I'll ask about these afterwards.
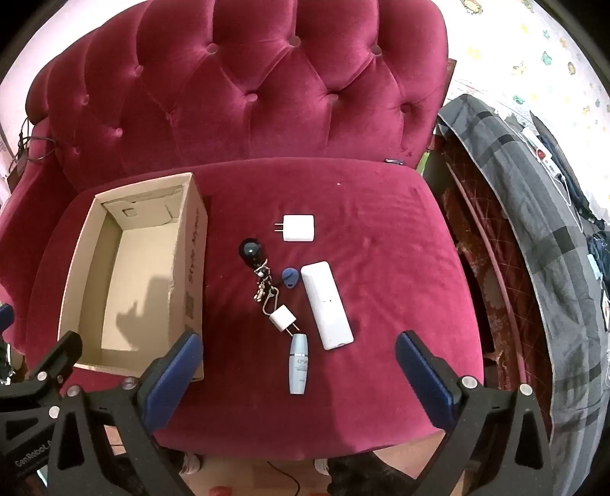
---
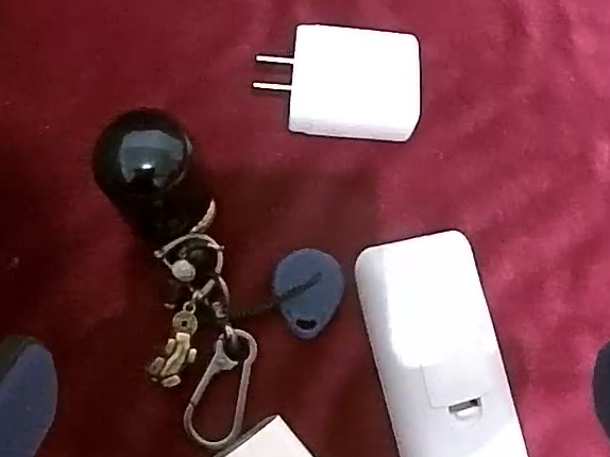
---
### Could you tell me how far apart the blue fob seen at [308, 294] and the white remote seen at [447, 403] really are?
6.5 cm

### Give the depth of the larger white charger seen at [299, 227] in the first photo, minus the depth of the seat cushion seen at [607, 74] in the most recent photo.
7.5 cm

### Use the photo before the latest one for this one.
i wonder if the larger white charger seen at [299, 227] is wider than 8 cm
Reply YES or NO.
NO

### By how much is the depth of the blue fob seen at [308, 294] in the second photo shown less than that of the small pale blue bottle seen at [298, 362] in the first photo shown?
6.3 cm

